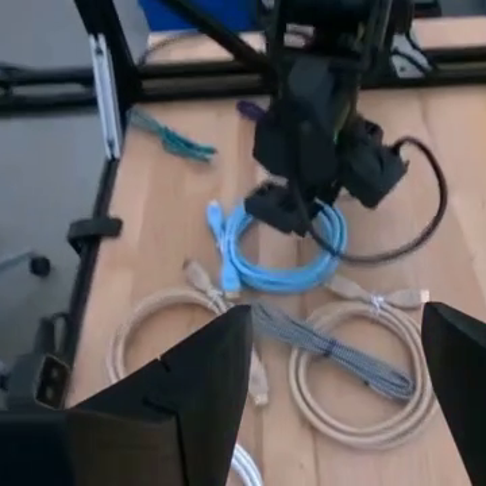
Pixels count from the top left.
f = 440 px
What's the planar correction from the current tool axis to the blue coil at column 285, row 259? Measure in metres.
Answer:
Move the gripper 0.020 m left and 0.130 m down.
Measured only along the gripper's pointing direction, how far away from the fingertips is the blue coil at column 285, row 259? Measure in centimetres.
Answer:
That'd be 35.7 cm.
